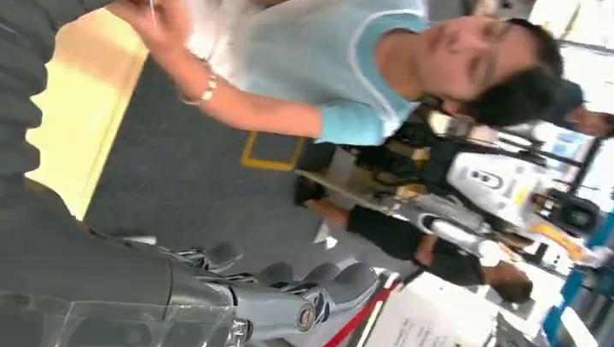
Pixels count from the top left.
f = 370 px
(1) How far does the spot at column 373, row 93 lie from the point of view of this shot, in cm?
Solution: About 78 centimetres.
(2) How far does the spot at column 354, row 47 lie from the point of view of this shot, in cm?
Solution: About 76 centimetres.
(3) How far does the spot at column 356, row 135 lie from the point of view of this shot, in cm?
Solution: About 82 centimetres.
(4) How far does the spot at column 67, row 178 lie from the point of view of this shot, in cm?
Solution: About 50 centimetres.
(5) How far does the spot at column 337, row 67 lie from the point of view of this shot, in cm?
Solution: About 79 centimetres.
(6) How far does the spot at column 354, row 29 lie from the point of view of this shot, in cm?
Solution: About 76 centimetres.
(7) Camera distance of the spot at column 64, row 68, in cm?
Solution: About 44 centimetres.
